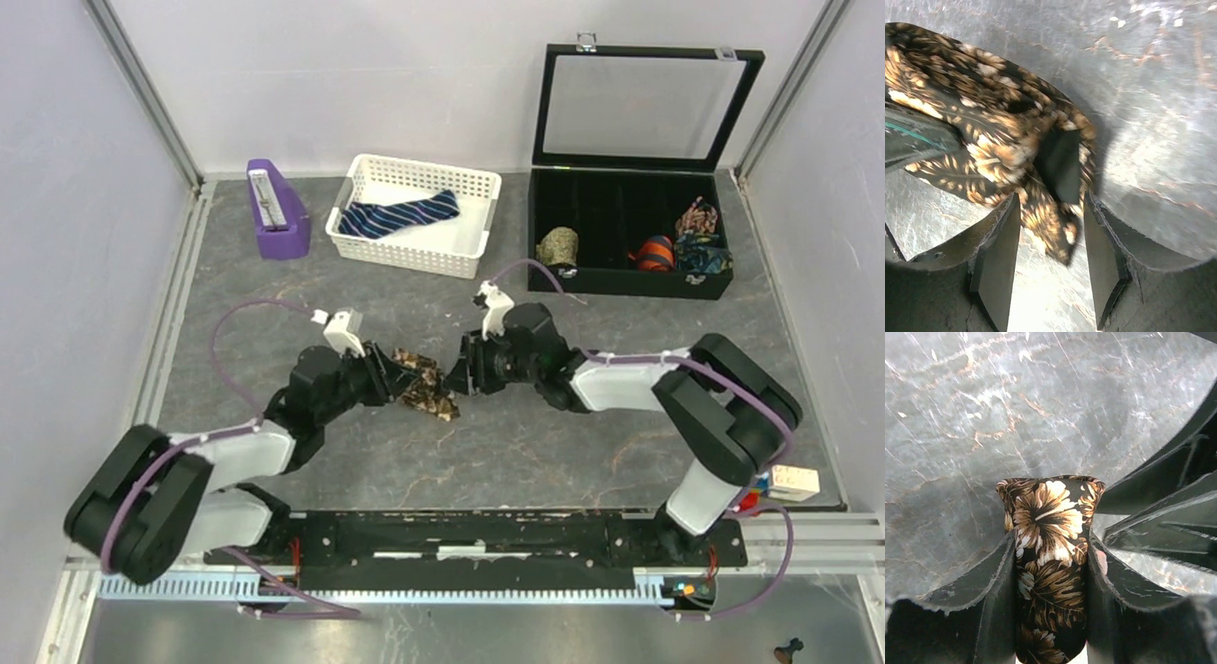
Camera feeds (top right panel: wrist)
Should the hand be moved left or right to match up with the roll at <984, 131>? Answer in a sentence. To grasp the roll at <984, 131>, the jaws have to slide left.
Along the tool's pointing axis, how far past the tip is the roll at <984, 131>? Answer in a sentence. Ignoring sideways offset, the roll at <984, 131> is ahead of the fingertips along the tool axis by 1.6 centimeters.
